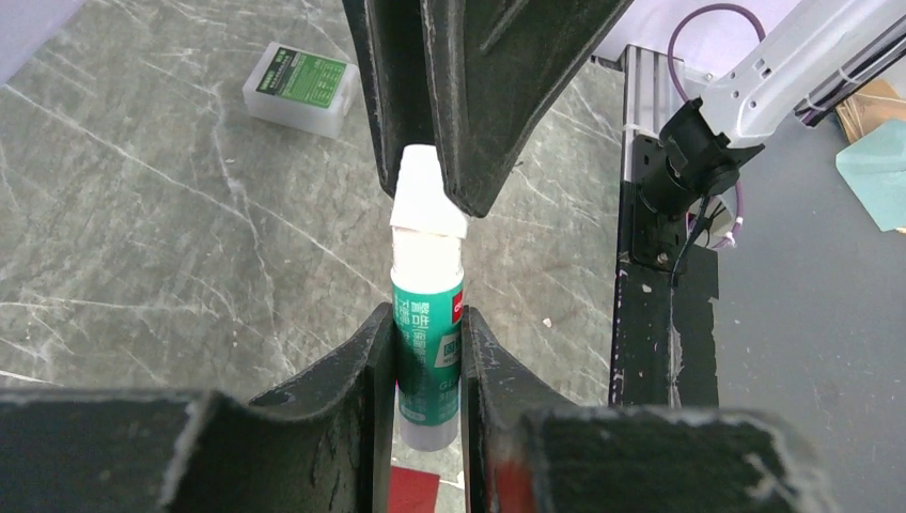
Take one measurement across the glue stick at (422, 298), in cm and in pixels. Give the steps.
Real span ≈ 1.8 cm
Opposite edges: (393, 298), (462, 298)
Span in the image = 462 - 393 = 69 px
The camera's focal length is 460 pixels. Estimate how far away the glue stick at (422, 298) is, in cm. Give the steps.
Depth = focal length × real span / span in the image = 460 × 1.8 / 69 = 12.0 cm
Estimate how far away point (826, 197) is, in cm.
64.9
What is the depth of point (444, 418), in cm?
3.3
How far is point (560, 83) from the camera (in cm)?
11.5
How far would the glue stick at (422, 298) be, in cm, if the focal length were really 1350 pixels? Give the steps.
Depth = focal length × real span / span in the image = 1350 × 1.8 / 69 = 35.2 cm
